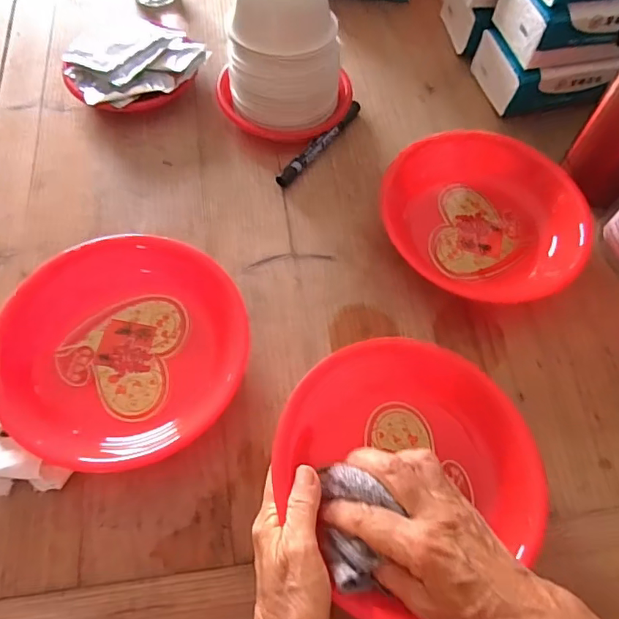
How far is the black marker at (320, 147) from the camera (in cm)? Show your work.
Edges: (278, 185), (360, 106)
Actual span across the view ≈ 12.0 cm
Span in pixels = √((360 - 278)² + (185 - 106)²) = 114 px
Focal length ≈ 510 px
Distance = focal length × actual span / span in pixels = 510 × 12.0 / 114 = 53.7 cm
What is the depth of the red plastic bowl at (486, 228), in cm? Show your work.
Edges: (382, 217), (593, 217)
Actual span across the view ≈ 20.2 cm
Span in pixels = 593 - 382 = 211 px
Distance = focal length × actual span / span in pixels = 510 × 20.2 / 211 = 48.8 cm
